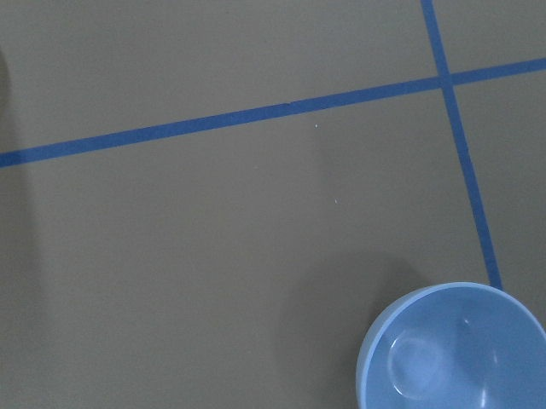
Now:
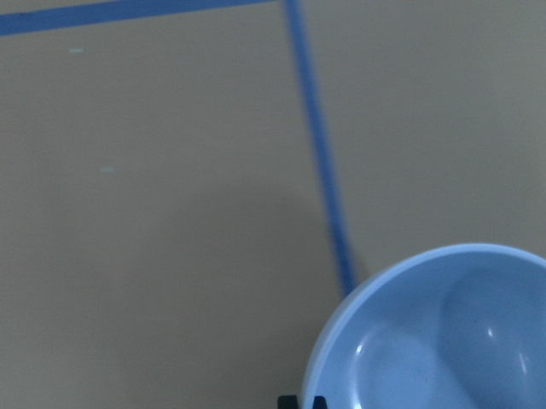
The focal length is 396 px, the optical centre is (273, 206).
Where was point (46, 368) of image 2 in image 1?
[296, 330]
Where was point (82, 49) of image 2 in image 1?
[322, 124]
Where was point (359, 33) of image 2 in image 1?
[501, 106]
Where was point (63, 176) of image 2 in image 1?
[309, 205]
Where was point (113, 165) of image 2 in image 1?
[339, 198]
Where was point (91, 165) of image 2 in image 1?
[326, 198]
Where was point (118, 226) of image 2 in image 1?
[341, 238]
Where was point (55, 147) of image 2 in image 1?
[306, 186]
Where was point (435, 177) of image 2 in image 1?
out of view
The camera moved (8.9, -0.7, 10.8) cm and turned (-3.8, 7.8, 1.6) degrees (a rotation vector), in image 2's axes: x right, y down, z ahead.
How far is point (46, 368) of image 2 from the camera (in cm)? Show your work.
In image 1: (296, 330)
Lens distortion: small
Corrected for the turn = (296, 330) rotated by (3.8, -7.8, -1.6) degrees = (245, 302)
Disparity in x = 245 − 46 = 199 px
Pixels from centre = 245 − 273 = -28 px
Depth = (focal length × move right − pixels from centre × move ahead) / disparity = (396 × 8.9 − (-28) × 10.8) / 199 = (3524.4 − (-302.4)) / 199 = 3826.8 / 199 = 19.2 cm
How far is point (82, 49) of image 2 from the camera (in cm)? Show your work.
In image 1: (322, 124)
Lens distortion: small
Corrected for the turn = (322, 124) rotated by (3.8, -7.8, -1.6) degrees = (265, 96)
Disparity in x = 265 − 82 = 183 px
Pixels from centre = 265 − 273 = -8 px
Depth = (focal length × move right − pixels from centre × move ahead) / disparity = (396 × 8.9 − (-8) × 10.8) / 183 = (3524.4 − (-86.4)) / 183 = 3610.8 / 183 = 19.7 cm
